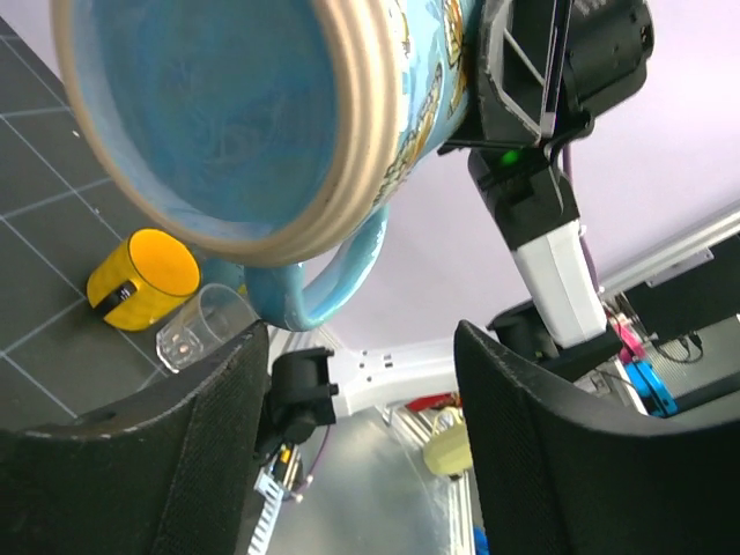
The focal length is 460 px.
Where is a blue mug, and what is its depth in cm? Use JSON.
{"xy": [263, 126], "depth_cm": 10.1}
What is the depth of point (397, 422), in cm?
89.8
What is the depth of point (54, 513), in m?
0.052
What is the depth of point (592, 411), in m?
0.078
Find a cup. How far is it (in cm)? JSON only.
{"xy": [150, 274], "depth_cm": 45.8}
